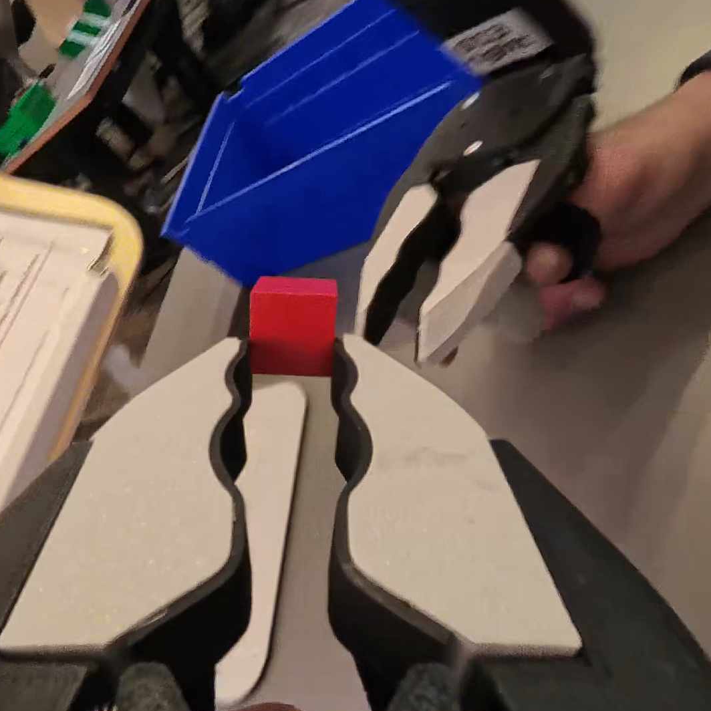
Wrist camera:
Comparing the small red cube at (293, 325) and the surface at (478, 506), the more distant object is the small red cube at (293, 325).
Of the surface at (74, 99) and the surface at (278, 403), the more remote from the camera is the surface at (74, 99).
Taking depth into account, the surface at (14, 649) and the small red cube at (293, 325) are 0.085 m apart.
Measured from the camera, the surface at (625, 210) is 0.267 m away.
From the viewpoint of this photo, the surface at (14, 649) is 0.055 m away.
